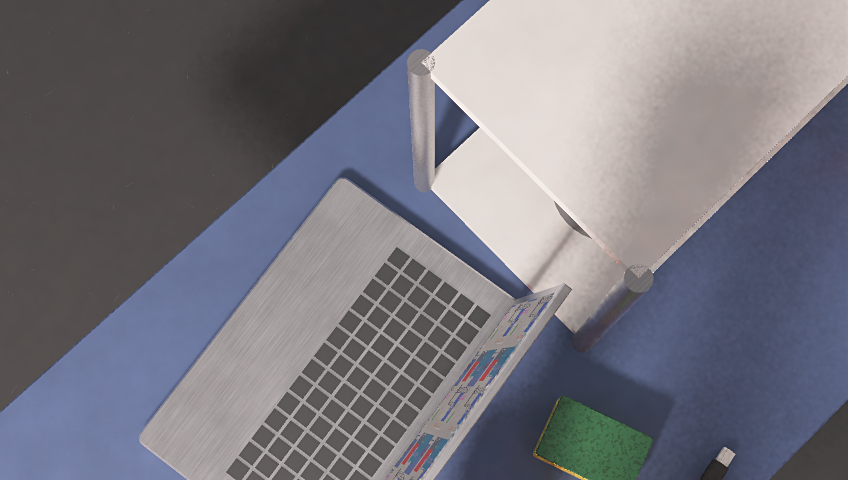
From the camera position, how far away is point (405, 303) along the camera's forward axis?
1173mm

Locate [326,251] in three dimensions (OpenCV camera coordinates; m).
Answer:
(-0.093, 0.011, 1.185)

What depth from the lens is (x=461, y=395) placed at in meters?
1.065

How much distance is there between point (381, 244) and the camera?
1.186 m

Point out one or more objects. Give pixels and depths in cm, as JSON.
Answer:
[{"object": "plug", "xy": [718, 465], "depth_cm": 113.8}]

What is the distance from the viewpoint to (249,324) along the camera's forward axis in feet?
3.842

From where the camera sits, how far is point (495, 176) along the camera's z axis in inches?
47.19

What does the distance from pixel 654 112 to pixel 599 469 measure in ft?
1.240

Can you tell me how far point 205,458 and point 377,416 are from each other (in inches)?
6.42

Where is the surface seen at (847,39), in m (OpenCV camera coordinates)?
(0.303, -0.144, 0.888)

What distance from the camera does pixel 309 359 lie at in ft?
3.817

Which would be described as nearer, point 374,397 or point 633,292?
point 633,292

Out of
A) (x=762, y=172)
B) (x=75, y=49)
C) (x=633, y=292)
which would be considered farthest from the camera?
(x=75, y=49)

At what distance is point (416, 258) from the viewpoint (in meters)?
1.183

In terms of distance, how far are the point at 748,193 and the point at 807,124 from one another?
9.3 centimetres

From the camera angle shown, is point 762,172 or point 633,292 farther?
point 762,172

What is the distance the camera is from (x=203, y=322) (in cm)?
118.4

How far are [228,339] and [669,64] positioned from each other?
507 mm
